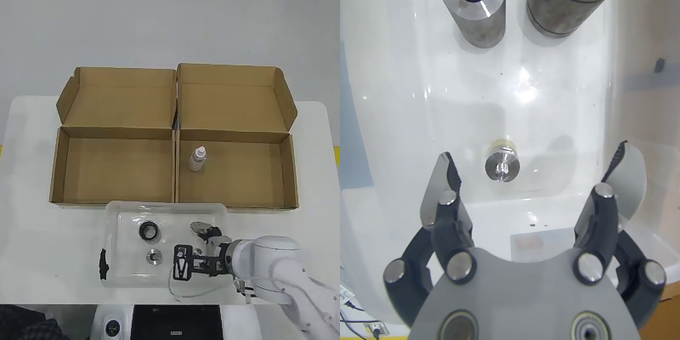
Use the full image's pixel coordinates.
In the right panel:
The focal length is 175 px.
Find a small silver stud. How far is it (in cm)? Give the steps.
Position in the image: (502, 168)
Edge pixels: (485, 161), (519, 165)
Size in pixels = sqrt((519 - 485)^2 + (165 - 161)^2) = 34 px
Actual size: about 2.5 cm
Distance from the camera = focal length * actual size / size in pixels = 175 * 2.5 / 34 = 12.9 cm
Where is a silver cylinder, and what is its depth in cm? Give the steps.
Position in the image: (476, 2)
Edge pixels: (445, 4), (505, 4)
Size in pixels = 505 - 445 = 60 px
Actual size: about 3.4 cm
Distance from the camera = focal length * actual size / size in pixels = 175 * 3.4 / 60 = 9.9 cm
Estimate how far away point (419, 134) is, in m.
0.156
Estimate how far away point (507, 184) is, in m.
0.180
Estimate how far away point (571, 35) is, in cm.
15.5
